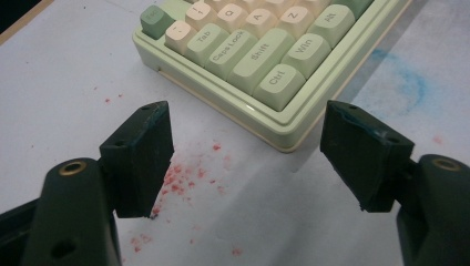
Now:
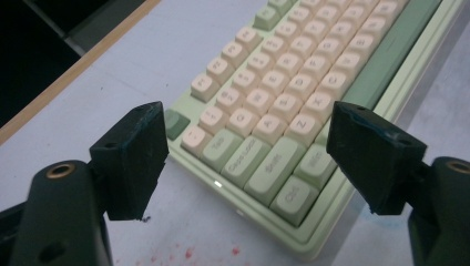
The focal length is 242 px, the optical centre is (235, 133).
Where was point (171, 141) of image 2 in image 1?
[155, 41]
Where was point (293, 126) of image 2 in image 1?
[283, 18]
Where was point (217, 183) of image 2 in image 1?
[200, 76]
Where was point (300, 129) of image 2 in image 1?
[291, 19]
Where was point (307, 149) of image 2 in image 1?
[297, 39]
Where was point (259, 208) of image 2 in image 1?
[243, 96]
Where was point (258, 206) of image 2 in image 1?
[242, 94]
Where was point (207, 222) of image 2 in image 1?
[190, 123]
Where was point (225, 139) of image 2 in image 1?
[211, 32]
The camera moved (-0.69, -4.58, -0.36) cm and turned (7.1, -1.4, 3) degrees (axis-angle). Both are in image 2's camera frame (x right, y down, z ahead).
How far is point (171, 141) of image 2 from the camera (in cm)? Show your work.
Same point in image 1: (155, 41)
Lens distortion: small
With the camera's turn undone = (155, 41) rotated by (-7.1, 1.4, -3) degrees = (161, 78)
Shift in y = 78 - 141 = -63 px
Pixels from centre = 78 - 133 = -55 px
Depth = (focal length · move down - pixels from centre · move ahead) / shift = (242 · (-4.58) - (-55) · (-0.36)) / (-63) = (-1108.36 - 19.8) / (-63) = -1128.16 / (-63) = 17.9 cm
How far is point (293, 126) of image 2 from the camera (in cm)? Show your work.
Same point in image 1: (283, 18)
Lens distortion: small
With the camera's turn undone = (283, 18) rotated by (-7.1, 1.4, -3) degrees = (282, 50)
Shift in y = 50 - 126 = -76 px
Pixels from centre = 50 - 133 = -83 px
Depth = (focal length · move down - pixels from centre · move ahead) / shift = (242 · (-4.58) - (-83) · (-0.36)) / (-76) = (-1108.36 - 29.88) / (-76) = -1138.24 / (-76) = 15.0 cm
